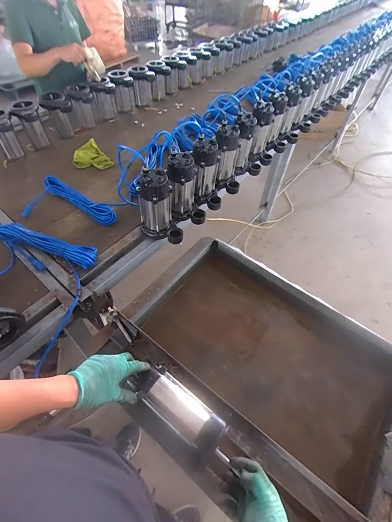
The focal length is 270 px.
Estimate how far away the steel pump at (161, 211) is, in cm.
88.8
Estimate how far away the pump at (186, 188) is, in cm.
96.1
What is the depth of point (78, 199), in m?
1.028
